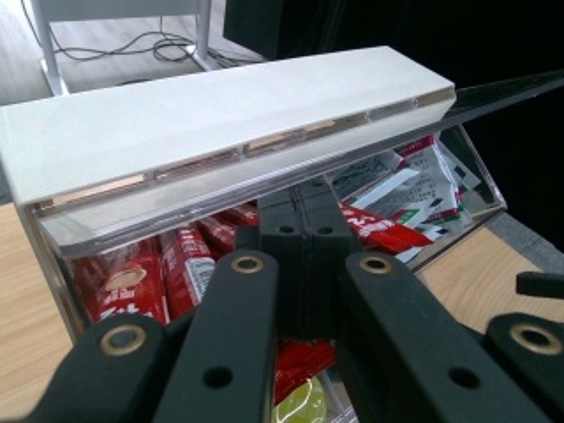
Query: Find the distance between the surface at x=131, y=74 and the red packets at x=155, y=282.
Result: 2011 mm
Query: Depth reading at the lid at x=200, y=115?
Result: 182 mm
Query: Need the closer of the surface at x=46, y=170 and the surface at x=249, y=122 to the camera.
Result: the surface at x=46, y=170
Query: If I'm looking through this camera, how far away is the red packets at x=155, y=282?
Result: 146 mm
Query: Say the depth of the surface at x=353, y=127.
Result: 218 mm
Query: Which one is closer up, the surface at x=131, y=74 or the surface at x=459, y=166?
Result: the surface at x=459, y=166
